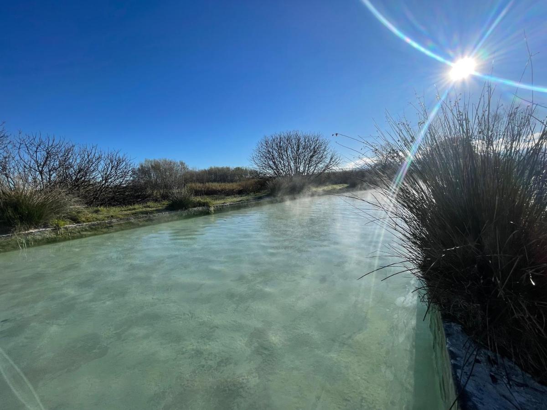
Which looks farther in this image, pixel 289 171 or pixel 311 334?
pixel 289 171

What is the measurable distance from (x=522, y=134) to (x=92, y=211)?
905 centimetres

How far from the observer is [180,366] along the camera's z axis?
1344 mm

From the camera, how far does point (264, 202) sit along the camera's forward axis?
33.0 feet

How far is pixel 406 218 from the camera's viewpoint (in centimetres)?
163

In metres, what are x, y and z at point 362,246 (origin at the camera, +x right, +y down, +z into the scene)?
(1.25, 0.58, 3.44)

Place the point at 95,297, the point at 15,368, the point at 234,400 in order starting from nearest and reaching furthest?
the point at 234,400
the point at 15,368
the point at 95,297

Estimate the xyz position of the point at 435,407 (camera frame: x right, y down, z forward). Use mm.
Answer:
(713, 894, 1079)

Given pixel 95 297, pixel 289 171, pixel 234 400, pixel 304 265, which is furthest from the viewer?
pixel 289 171

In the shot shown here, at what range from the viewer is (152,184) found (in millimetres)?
12344

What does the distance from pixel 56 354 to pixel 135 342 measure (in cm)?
43

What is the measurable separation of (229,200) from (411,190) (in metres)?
9.68

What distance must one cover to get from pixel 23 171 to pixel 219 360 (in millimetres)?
8517

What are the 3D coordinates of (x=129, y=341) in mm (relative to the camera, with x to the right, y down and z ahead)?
(-920, 870, 1560)

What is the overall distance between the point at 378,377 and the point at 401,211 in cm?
102

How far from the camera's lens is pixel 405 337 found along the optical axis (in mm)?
1560

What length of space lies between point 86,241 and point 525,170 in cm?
586

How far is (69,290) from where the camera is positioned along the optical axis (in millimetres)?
2330

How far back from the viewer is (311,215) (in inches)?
255

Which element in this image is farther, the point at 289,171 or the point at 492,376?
the point at 289,171

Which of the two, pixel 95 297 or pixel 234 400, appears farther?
pixel 95 297

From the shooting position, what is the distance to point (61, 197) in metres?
5.43

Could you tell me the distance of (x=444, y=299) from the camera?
1279 mm
